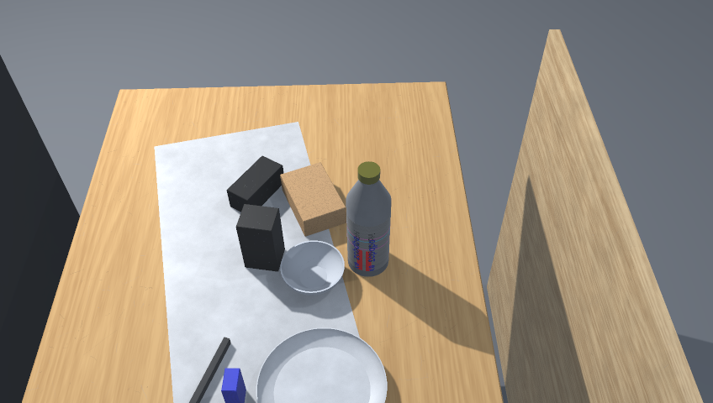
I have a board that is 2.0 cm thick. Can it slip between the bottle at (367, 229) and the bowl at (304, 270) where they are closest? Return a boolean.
false
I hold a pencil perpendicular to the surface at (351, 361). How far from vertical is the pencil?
1 deg
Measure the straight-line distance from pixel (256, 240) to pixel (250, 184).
14.4 cm
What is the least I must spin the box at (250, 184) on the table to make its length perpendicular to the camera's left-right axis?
33 deg
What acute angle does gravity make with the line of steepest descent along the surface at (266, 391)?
61 deg
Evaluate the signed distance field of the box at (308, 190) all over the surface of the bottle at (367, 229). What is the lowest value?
4.9 cm
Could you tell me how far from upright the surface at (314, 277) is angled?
90 deg
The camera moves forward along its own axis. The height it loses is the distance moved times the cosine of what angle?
41 deg
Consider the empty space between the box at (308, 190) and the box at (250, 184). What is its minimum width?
0.7 cm
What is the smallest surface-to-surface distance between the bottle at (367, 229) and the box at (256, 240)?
10.0 cm
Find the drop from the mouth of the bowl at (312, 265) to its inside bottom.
2.9 cm
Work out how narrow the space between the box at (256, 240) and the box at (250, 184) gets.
5.7 cm
